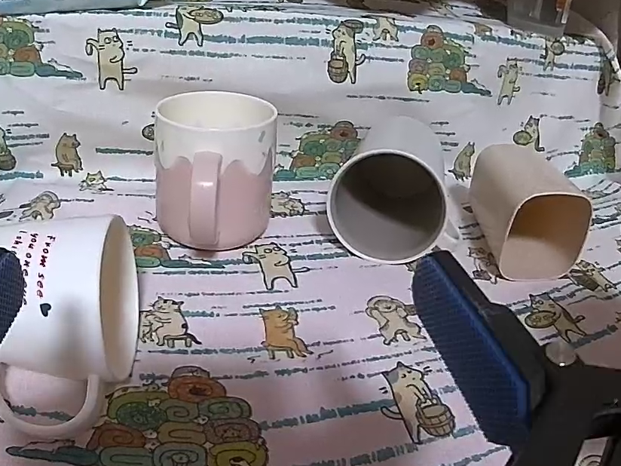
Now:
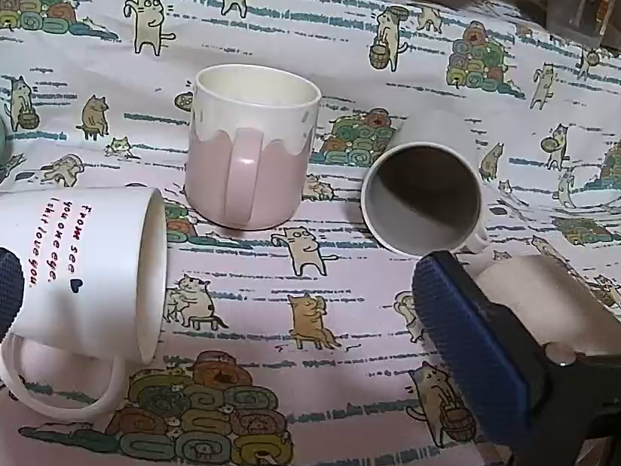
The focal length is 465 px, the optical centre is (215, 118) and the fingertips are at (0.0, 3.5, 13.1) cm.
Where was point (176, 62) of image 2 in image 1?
[140, 95]
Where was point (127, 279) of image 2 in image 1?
[92, 299]
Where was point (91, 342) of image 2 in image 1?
[64, 362]
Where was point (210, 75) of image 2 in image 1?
[169, 104]
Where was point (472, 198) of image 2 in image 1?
[437, 200]
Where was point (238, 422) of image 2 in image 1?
[213, 432]
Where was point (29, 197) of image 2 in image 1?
[1, 232]
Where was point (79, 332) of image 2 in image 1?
[55, 353]
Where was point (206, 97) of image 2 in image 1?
[165, 126]
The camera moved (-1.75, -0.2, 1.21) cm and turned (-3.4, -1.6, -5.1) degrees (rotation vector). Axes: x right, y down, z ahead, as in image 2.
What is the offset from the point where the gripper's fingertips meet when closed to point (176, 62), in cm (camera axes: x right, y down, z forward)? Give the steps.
Match in image 1: (140, 95)
Lens distortion: small
Corrected for the turn = (140, 95) rotated by (3.4, 1.6, 5.1) degrees = (156, 61)
Disparity in x = 156 - 176 = -20 px
Pixels from centre = 156 - 215 = -59 px
Depth = (focal length × move right - pixels from centre × move ahead) / disparity = (465 × (-1.75) - (-59) × 1.21) / (-20) = (-813.75 - (-71.39)) / (-20) = -742.36 / (-20) = 37.1 cm
Right of the camera = (x - centre x) × depth / focal length = (176 - 215) × 37.1 / 465 = -3.1 cm
Down from the camera = (y - centre y) × depth / focal length = (62 - 118) × 37.1 / 465 = -4.5 cm
Offset = (right, down, depth) - fingertips = (-3.1, -4.5, 37.1) - (0.0, 3.5, 13.1) = (-3.1, -8.0, 24.0) cm
Between the fingers? no
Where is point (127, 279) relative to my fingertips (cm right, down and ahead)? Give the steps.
Match in image 1: (92, 299)
Lens distortion: too large to triangulate
Depth by eye ≈ 15.9 cm
Right of the camera ≈ -3.2 cm
Down from the camera ≈ 5.8 cm
Offset = (right, down, depth) - fingertips = (-3.2, 5.8, 15.9) - (0.0, 3.5, 13.1) = (-3.2, 2.3, 2.8) cm
Between the fingers? no
